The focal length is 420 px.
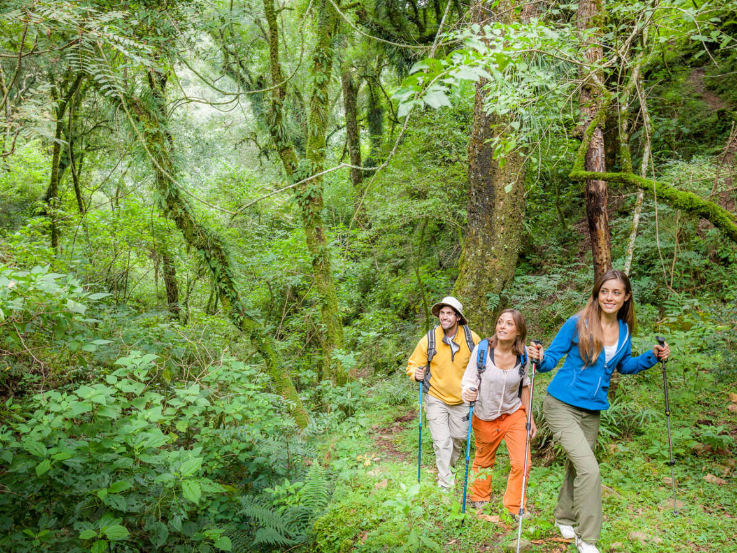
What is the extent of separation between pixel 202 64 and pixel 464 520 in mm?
17749

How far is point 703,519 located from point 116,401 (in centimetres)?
521

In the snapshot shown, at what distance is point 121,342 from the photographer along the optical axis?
509cm

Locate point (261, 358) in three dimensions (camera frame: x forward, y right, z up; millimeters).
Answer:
(7371, -1881, -1435)

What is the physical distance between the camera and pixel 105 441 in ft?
10.2

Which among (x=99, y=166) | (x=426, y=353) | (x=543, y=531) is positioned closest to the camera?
(x=543, y=531)

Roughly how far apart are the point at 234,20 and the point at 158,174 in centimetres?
270

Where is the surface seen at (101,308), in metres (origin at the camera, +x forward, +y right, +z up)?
(6.91, -4.41, -0.53)

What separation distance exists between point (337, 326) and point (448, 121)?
466 cm

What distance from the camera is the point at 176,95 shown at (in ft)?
36.0

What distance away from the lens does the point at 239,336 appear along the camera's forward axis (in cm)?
740

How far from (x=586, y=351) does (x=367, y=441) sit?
3.27 m

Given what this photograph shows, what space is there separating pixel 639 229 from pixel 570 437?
23.0 ft

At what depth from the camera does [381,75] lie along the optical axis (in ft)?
53.4

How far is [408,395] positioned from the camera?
7.07m

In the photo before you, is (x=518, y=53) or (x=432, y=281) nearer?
(x=518, y=53)

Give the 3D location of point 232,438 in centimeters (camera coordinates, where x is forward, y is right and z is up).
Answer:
(459, -148, -176)

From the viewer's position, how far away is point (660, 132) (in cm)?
1005

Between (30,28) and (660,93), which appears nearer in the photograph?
(30,28)

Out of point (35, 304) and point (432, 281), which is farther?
point (432, 281)

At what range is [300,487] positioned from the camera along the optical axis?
4.19 m

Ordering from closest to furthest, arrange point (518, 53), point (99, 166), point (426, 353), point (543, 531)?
point (518, 53), point (543, 531), point (426, 353), point (99, 166)

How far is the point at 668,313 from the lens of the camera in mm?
7305
